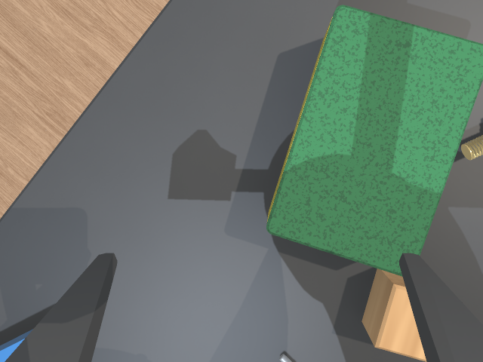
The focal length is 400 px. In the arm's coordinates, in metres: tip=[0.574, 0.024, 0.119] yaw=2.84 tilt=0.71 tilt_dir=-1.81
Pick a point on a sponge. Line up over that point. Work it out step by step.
Sponge: at (375, 138)
Going straight down, the gripper lands at: (264, 216)
Gap right in the picture ≈ 0.042 m
Gap up in the picture ≈ 0.036 m
Picture right, in the arm's axes = (cos(yaw), sin(yaw)) = (cos(2.84), sin(2.84)) = (-0.955, 0.297)
Picture up, in the arm's axes = (-sin(yaw), cos(yaw)) = (-0.297, -0.955)
Move = gap right * picture right + gap up * picture up = 0.042 * (-0.955, 0.297) + 0.036 * (-0.297, -0.955) = (-0.051, -0.022) m
Target = tip + move = (0.574, 0.024) + (-0.051, -0.022) = (0.523, 0.002) m
Distance to move = sqrt((-0.051)^2 + (-0.022)^2) = 0.056 m
Lined up to begin with (within 0.02 m)? 0.056 >= 0.02, so no
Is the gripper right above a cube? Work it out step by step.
Cube: at (392, 317)
Going straight down, the gripper lands at: (264, 216)
Gap right in the picture ≈ 0.053 m
Gap up in the picture ≈ -0.036 m
Picture right, in the arm's axes = (cos(yaw), sin(yaw)) = (cos(2.84), sin(2.84)) = (-0.955, 0.297)
Picture up, in the arm's axes = (-sin(yaw), cos(yaw)) = (-0.297, -0.955)
Move = gap right * picture right + gap up * picture up = 0.053 * (-0.955, 0.297) + (-0.036) * (-0.297, -0.955) = (-0.040, 0.050) m
Target = tip + move = (0.574, 0.024) + (-0.040, 0.050) = (0.534, 0.074) m
Distance to move = sqrt((-0.040)^2 + 0.050^2) = 0.064 m
Lined up (within 0.02 m)? 0.064 >= 0.02, so no
